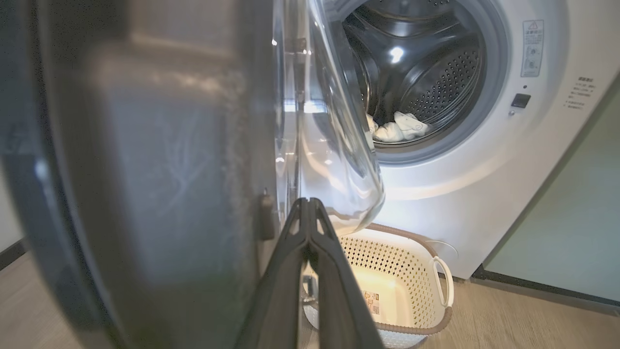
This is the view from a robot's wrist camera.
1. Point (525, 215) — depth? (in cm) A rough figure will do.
45 cm.
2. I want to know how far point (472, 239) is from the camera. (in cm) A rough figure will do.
52 cm.
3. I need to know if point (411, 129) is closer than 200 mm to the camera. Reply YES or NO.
NO.
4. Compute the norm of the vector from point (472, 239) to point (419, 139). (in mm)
260 mm.
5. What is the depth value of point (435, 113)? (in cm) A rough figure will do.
48 cm.
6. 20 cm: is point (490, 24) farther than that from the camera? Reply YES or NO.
YES.
